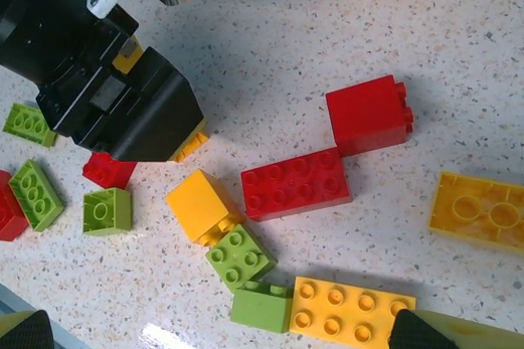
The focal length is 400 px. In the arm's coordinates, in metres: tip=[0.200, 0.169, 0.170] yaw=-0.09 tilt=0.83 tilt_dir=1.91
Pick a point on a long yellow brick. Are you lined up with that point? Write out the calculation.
Long yellow brick: at (350, 311)
Spot straight below the gripper: (327, 310)
Offset right in the image ≈ 0.012 m
Offset up in the image ≈ 0.000 m
Image right, in the arm's axes = (cos(yaw), sin(yaw)) = (cos(-0.09), sin(-0.09)) = (0.996, -0.090)
Image up, in the arm's axes = (-sin(yaw), cos(yaw)) = (0.090, 0.996)
Move = offset right × image right + offset up × image up = 0.012 × (0.996, -0.090) + 0.000 × (0.090, 0.996) = (0.012, -0.001) m
New position = tip + move = (0.200, 0.169) + (0.012, -0.001) = (0.212, 0.168) m
Length of the move = √(0.012² + (-0.001)²) = 0.012 m
Lined up (within 0.02 m)? 0.012 < 0.02, so yes
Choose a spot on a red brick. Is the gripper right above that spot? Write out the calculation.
Red brick: at (292, 183)
Spot straight below the gripper: (327, 310)
Offset right in the image ≈ -0.015 m
Offset up in the image ≈ 0.075 m
Image right, in the arm's axes = (cos(yaw), sin(yaw)) = (cos(-0.09), sin(-0.09)) = (0.996, -0.090)
Image up, in the arm's axes = (-sin(yaw), cos(yaw)) = (0.090, 0.996)
Move = offset right × image right + offset up × image up = -0.015 × (0.996, -0.090) + 0.075 × (0.090, 0.996) = (-0.008, 0.076) m
New position = tip + move = (0.200, 0.169) + (-0.008, 0.076) = (0.192, 0.245) m
Length of the move = √((-0.008)² + 0.076²) = 0.076 m
Lined up (within 0.02 m)? 0.076 ≥ 0.02, so no
